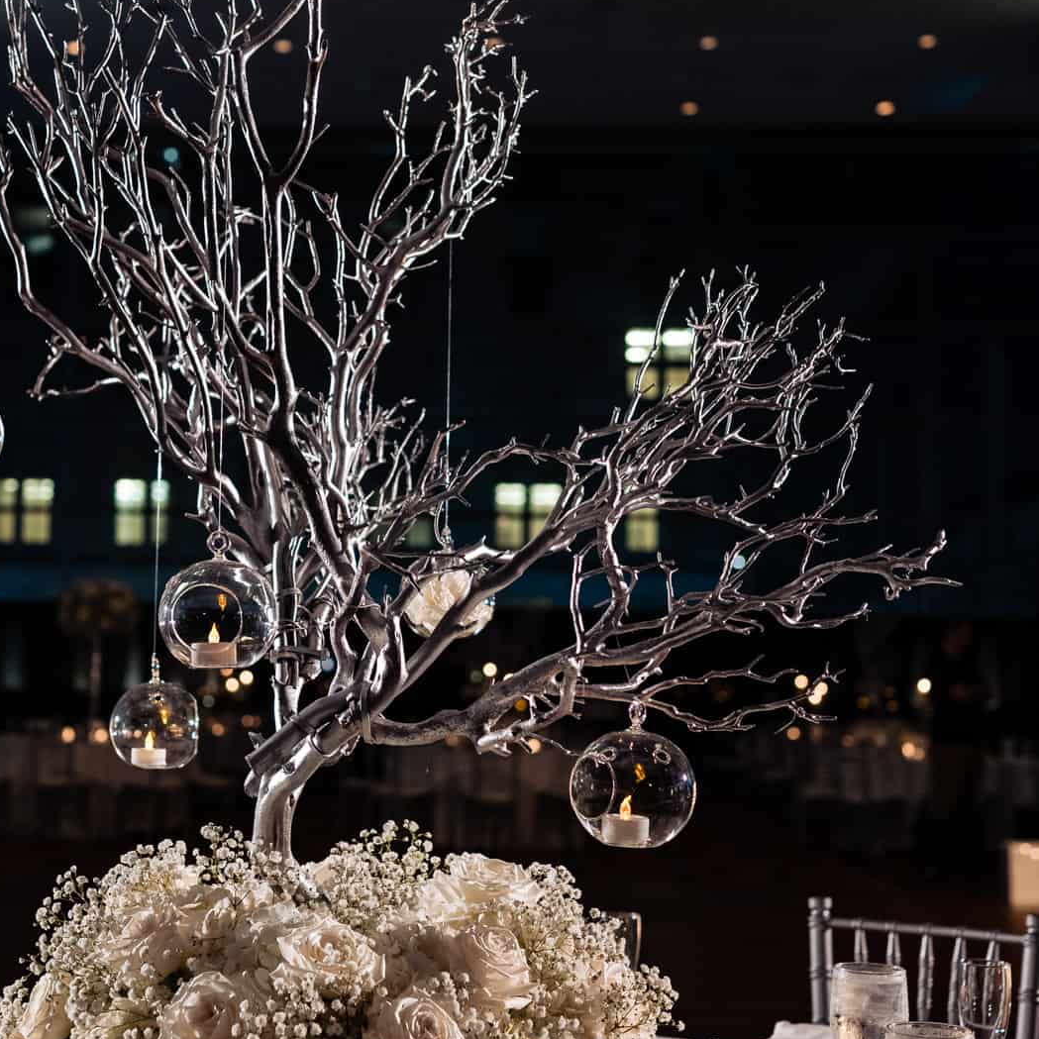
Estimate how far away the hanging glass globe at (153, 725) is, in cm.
242.0
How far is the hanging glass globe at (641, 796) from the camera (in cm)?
202.5
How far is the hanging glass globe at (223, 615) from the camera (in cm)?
220.9
